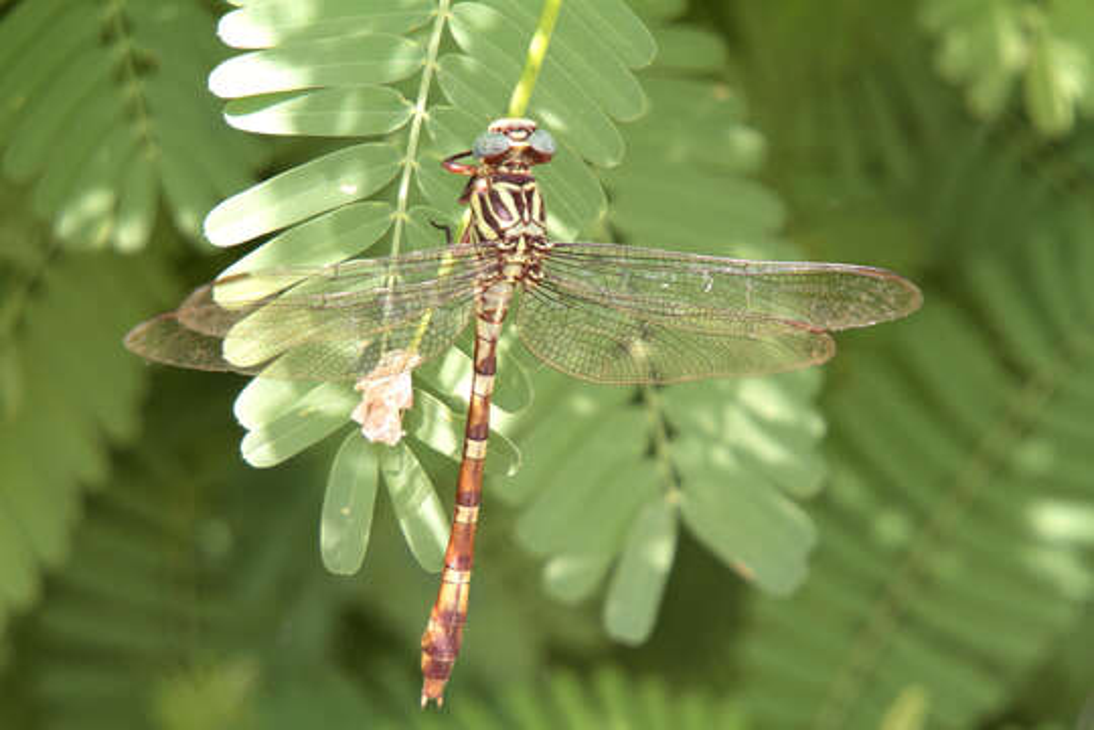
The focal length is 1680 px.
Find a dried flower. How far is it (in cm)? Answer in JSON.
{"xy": [385, 398], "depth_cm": 13.3}
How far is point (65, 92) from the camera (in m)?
0.151
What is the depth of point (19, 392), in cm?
17.0
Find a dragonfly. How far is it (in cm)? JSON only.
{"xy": [552, 325], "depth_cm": 15.3}
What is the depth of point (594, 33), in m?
0.143
